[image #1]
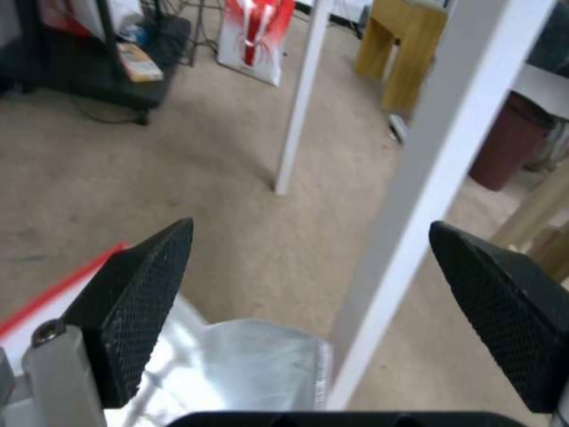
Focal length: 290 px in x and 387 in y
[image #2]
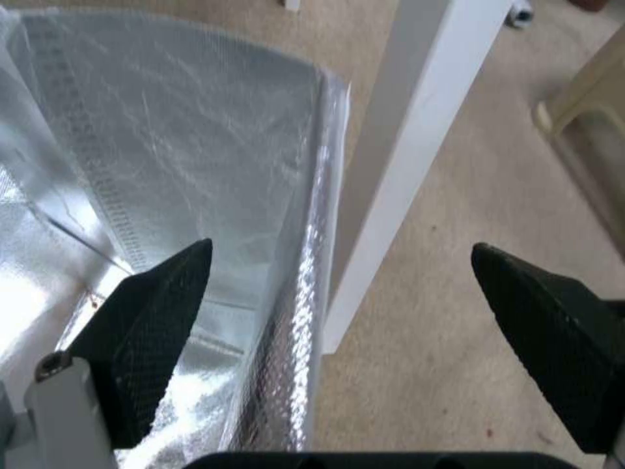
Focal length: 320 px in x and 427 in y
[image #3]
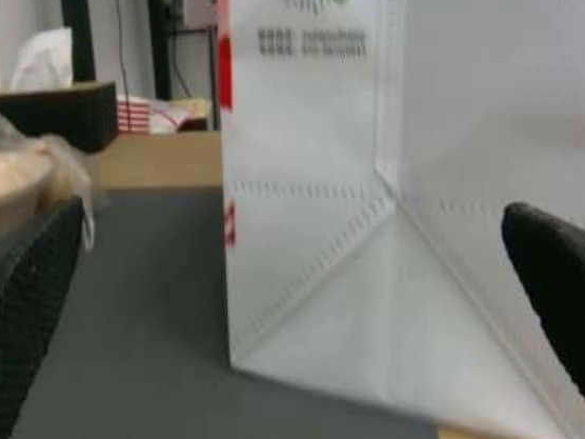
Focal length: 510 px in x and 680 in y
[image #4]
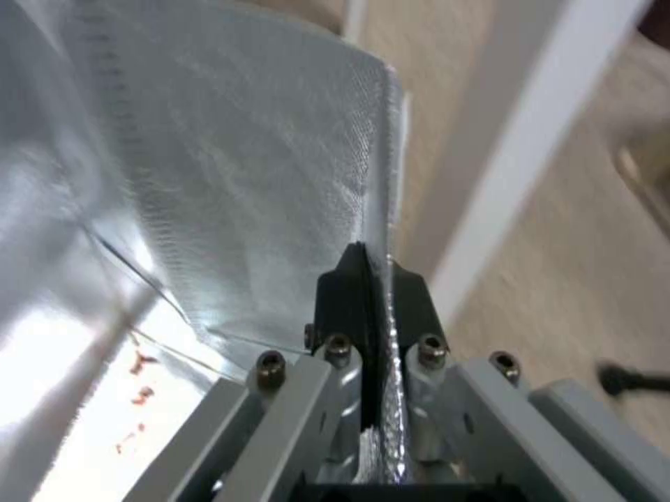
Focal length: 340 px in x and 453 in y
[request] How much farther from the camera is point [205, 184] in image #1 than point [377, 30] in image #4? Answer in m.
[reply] 0.185 m
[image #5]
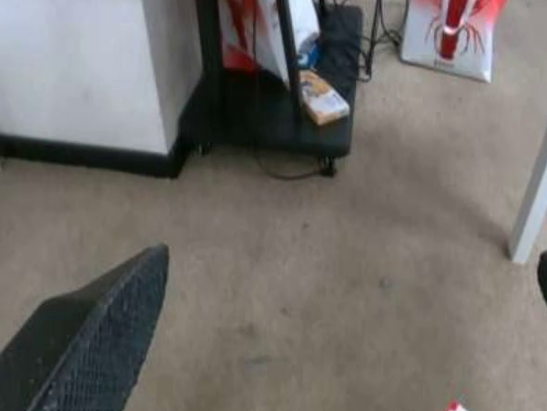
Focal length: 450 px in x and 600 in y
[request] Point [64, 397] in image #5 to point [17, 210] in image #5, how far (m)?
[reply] roughly 1.102 m
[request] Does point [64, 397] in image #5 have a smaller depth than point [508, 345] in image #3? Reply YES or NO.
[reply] YES
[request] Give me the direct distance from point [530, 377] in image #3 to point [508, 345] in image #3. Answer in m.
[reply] roughly 0.017 m
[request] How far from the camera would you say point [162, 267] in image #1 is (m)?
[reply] roughly 0.090 m
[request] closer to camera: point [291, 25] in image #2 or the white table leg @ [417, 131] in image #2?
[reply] the white table leg @ [417, 131] in image #2
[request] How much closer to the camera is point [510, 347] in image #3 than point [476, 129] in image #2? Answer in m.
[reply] 0.278 m
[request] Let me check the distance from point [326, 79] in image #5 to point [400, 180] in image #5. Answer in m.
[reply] roughly 0.299 m
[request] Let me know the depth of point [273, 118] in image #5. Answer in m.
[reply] roughly 1.115 m
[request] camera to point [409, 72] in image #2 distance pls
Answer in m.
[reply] roughly 0.134 m
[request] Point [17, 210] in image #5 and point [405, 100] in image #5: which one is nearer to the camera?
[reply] point [17, 210] in image #5
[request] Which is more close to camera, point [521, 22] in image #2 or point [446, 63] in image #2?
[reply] point [446, 63] in image #2
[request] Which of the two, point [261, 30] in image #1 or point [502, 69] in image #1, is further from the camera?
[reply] point [261, 30] in image #1
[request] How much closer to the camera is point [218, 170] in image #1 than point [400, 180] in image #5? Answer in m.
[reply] 0.237 m
